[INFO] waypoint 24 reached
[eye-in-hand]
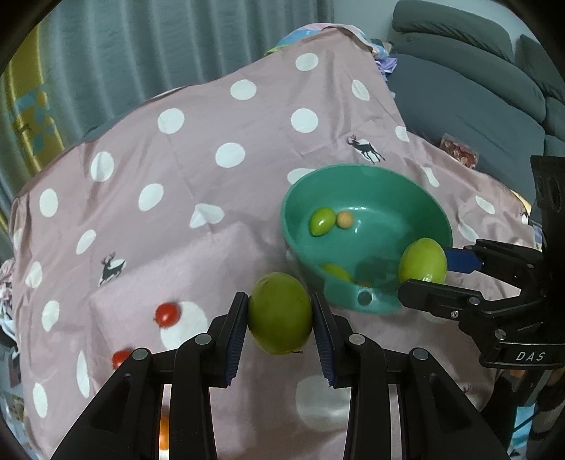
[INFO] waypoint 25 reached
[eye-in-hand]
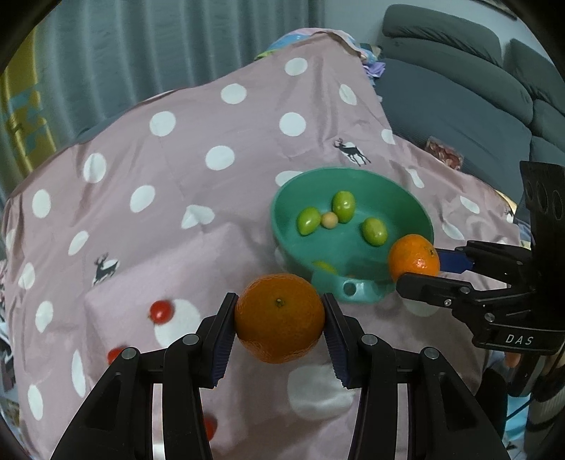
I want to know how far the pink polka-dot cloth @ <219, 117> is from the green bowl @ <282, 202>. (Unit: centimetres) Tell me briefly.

Somewhere around 35.4 cm.

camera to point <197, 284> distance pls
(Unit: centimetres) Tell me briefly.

Looks like 27.2 cm.

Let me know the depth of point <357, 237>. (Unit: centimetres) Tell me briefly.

About 31.8 cm.

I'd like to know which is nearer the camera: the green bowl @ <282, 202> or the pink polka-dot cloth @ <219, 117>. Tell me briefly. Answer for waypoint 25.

That would be the green bowl.

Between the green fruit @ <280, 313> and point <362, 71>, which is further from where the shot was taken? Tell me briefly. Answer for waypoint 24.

That's point <362, 71>.

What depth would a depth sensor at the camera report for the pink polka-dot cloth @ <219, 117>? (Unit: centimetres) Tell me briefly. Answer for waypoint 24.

Somewhere near 45.3 cm.

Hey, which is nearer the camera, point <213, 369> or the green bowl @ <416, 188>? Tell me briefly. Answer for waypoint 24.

It looks like point <213, 369> is nearer.

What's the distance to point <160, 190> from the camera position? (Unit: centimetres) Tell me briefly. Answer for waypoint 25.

That's 41.2 cm.

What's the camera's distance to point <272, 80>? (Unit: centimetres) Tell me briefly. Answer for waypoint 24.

Close to 46.1 cm.

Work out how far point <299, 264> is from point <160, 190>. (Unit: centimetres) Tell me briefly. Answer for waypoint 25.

About 37.3 cm.

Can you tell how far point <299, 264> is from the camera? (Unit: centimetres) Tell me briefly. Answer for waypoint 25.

20.4 cm from the camera.

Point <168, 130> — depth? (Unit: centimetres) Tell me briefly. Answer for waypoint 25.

42.7 cm, roughly.

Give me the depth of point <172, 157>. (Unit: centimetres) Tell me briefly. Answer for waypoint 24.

Somewhere near 42.9 cm.

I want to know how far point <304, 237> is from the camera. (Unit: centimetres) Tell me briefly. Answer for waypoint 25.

It's 32.0 cm away.

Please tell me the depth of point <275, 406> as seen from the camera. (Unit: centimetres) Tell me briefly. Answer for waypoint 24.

About 16.9 cm from the camera.

